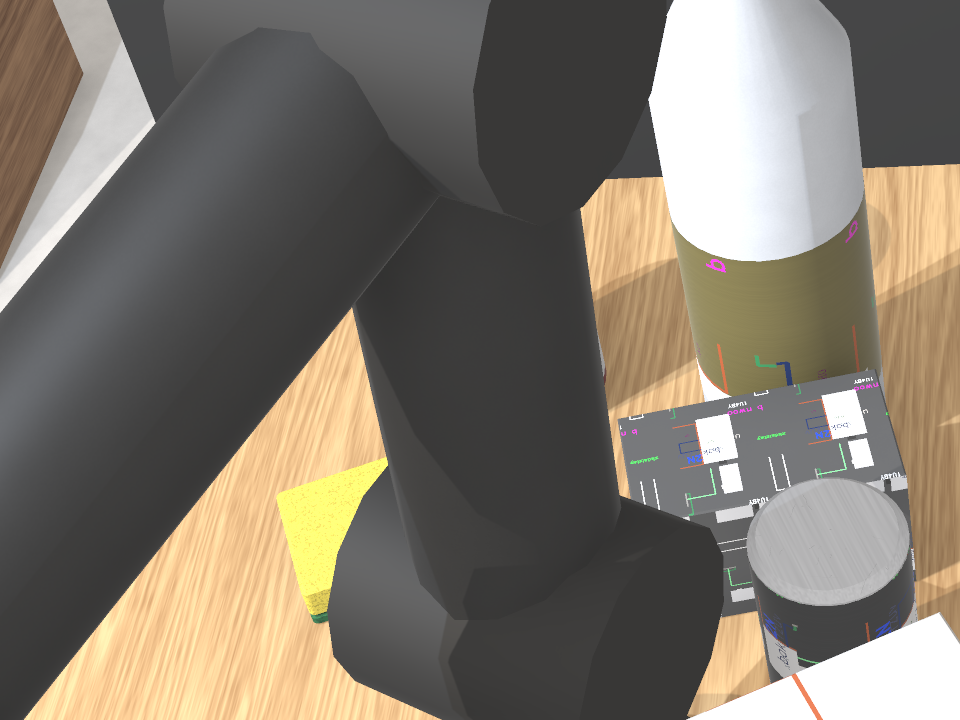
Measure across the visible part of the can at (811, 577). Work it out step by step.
Actual size ≈ 6.5 cm
Edges: (753, 588), (911, 559)
Size in the image = √((911 - 753)² + (588 - 559)²) = 161 px
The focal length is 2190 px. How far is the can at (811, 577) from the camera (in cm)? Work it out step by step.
Depth = focal length × actual size / size in the image = 2190 × 6.5 / 161 = 88.4 cm
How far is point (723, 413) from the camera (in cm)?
100.5
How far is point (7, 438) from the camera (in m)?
0.590
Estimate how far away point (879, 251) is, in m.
1.167
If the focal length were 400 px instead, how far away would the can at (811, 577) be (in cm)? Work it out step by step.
Depth = focal length × actual size / size in the image = 400 × 6.5 / 161 = 16.1 cm
